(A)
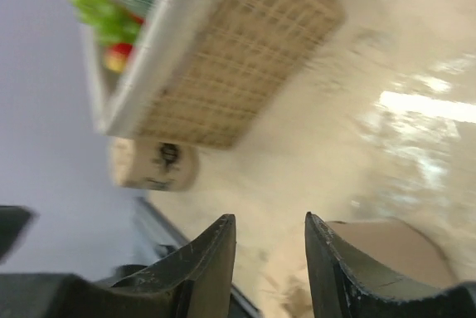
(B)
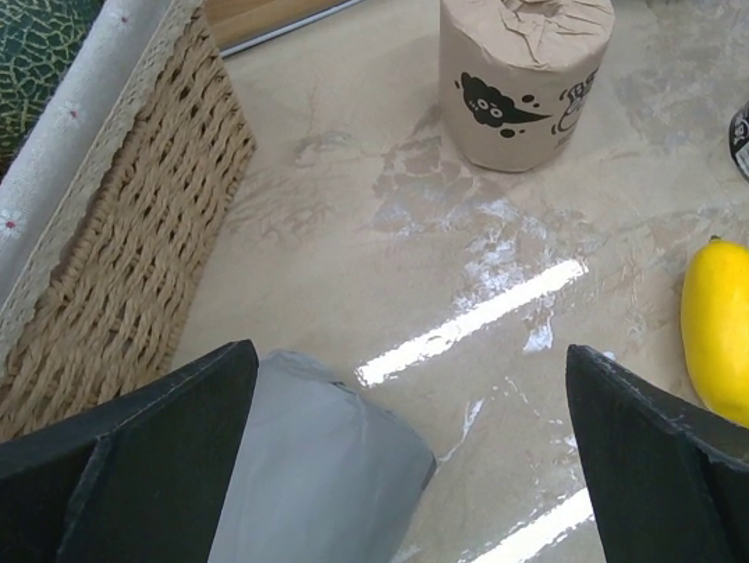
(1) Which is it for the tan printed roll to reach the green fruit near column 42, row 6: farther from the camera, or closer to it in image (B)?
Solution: closer
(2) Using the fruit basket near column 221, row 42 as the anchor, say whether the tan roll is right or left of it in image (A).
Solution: left
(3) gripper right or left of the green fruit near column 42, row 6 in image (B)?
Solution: right
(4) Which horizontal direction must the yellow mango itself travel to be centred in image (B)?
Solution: left
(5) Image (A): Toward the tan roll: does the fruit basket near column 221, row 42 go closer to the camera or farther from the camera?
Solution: farther
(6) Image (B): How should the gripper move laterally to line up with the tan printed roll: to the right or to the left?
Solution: right
